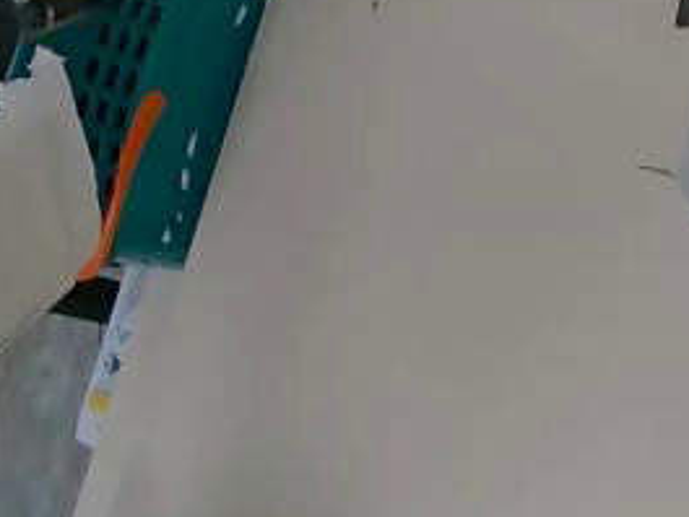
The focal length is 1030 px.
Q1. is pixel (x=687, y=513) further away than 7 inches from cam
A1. yes

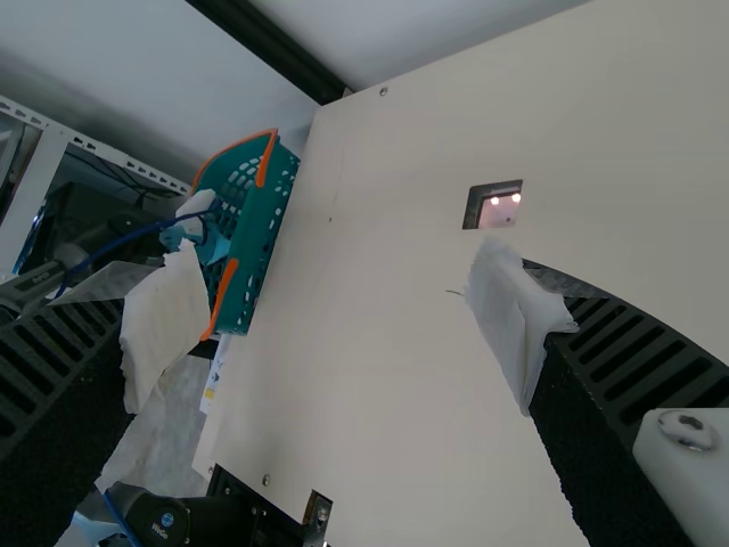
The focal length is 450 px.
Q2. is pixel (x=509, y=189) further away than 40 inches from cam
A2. no

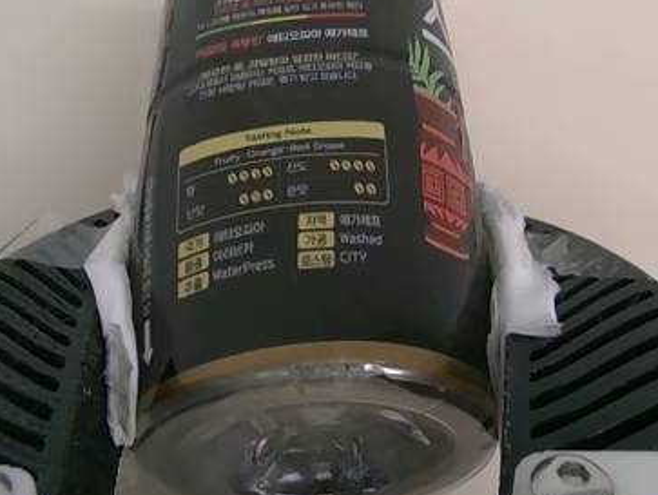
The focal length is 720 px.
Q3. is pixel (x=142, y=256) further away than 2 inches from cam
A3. yes

